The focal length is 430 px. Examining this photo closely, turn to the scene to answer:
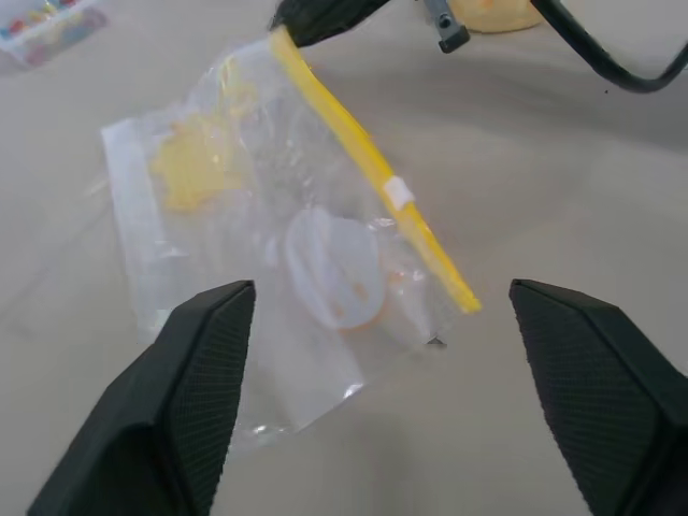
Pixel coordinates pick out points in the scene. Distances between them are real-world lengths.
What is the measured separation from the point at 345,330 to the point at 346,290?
0.059 feet

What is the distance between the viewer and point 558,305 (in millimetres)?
82

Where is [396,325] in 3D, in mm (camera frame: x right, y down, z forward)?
(21, 26, 170)

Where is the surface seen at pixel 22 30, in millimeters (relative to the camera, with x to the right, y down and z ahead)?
(-265, -191, 344)

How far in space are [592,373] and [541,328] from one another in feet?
0.064

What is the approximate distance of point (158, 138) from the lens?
0.270 m

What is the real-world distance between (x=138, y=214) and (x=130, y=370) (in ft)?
0.663

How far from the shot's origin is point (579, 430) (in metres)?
0.073

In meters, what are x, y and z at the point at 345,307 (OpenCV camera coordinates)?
(0.001, 0.020, 0.181)

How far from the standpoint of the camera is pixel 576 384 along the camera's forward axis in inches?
2.92

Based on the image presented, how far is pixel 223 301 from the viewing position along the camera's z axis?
82 mm

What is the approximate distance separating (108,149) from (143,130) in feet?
0.087

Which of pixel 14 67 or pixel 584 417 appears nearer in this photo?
pixel 584 417

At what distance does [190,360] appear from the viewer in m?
0.065

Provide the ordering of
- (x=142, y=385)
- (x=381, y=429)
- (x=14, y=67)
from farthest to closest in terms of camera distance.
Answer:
1. (x=14, y=67)
2. (x=381, y=429)
3. (x=142, y=385)

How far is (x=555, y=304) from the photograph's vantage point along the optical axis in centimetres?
8.3

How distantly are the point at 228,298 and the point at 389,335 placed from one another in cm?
9.5

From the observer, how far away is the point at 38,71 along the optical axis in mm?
353

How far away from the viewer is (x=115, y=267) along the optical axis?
0.225 m

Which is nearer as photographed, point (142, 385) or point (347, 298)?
point (142, 385)

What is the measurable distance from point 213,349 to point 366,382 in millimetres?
94

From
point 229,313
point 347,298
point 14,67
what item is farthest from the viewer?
point 14,67

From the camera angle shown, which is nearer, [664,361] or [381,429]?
[664,361]
